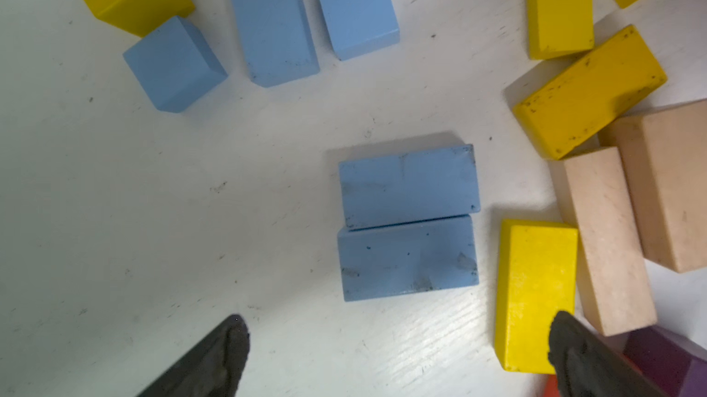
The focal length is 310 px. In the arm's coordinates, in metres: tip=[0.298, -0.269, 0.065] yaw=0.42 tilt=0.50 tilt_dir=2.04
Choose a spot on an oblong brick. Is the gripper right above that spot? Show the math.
Oblong brick: pixel (267, 6)
Spot straight below the gripper: (403, 279)
Gap right in the image ≈ -0.060 m
Gap up in the image ≈ 0.112 m
Image right, in the arm's axes = (cos(yaw), sin(yaw)) = (cos(0.42), sin(0.42)) = (0.913, 0.408)
Image up, in the arm's axes = (-sin(yaw), cos(yaw)) = (-0.408, 0.913)
Move = gap right × image right + gap up × image up = -0.060 × (0.913, 0.408) + 0.112 × (-0.408, 0.913) = (-0.100, 0.078) m
New position = tip + move = (0.298, -0.269) + (-0.100, 0.078) = (0.198, -0.191) m
Distance to move = √((-0.100)² + 0.078²) = 0.127 m
Lined up (within 0.02 m)? 0.127 ≥ 0.02, so no
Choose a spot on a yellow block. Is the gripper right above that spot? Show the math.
Yellow block: pixel (535, 288)
Spot straight below the gripper: (403, 279)
Gap right in the image ≈ 0.057 m
Gap up in the image ≈ -0.005 m
Image right, in the arm's axes = (cos(yaw), sin(yaw)) = (cos(0.42), sin(0.42)) = (0.913, 0.408)
Image up, in the arm's axes = (-sin(yaw), cos(yaw)) = (-0.408, 0.913)
Move = gap right × image right + gap up × image up = 0.057 × (0.913, 0.408) + (-0.005) × (-0.408, 0.913) = (0.054, 0.019) m
New position = tip + move = (0.298, -0.269) + (0.054, 0.019) = (0.352, -0.250) m
Distance to move = √(0.054² + 0.019²) = 0.057 m
Lined up (within 0.02 m)? 0.057 ≥ 0.02, so no
